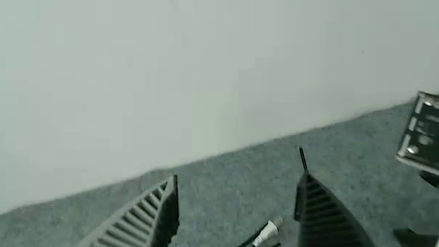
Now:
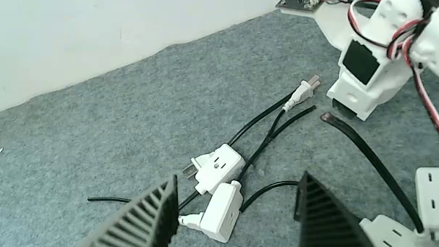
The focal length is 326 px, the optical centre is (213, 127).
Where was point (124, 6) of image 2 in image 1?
[120, 139]
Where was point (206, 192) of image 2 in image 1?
out of view
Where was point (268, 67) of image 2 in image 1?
[240, 202]
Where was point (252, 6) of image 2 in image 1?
[227, 144]
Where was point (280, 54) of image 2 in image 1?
[250, 191]
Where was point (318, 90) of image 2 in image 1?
[281, 228]
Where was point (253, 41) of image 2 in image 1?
[227, 175]
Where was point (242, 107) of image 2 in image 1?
[218, 238]
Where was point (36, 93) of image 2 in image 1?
[20, 204]
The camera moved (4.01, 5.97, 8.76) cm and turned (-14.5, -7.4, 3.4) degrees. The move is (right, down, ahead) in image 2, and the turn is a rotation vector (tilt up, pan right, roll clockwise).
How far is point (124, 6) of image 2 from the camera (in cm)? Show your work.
Same point in image 1: (120, 139)
Lens distortion: small
With the camera's turn undone = (120, 139) rotated by (14.5, 7.4, -3.4) degrees = (161, 60)
Disparity in y = 60 - 6 = 54 px
Pixels from centre = 60 - 127 = -67 px
Depth = (focal length · move down - pixels from centre · move ahead) / disparity = (326 · 5.97 - (-67) · 8.76) / 54 = (1946.22 - (-586.92)) / 54 = 2533.14 / 54 = 46.9 cm
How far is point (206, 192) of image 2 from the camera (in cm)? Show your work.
Same point in image 1: out of view, so can't triangulate
Depth by eye ≈ 34.7 cm
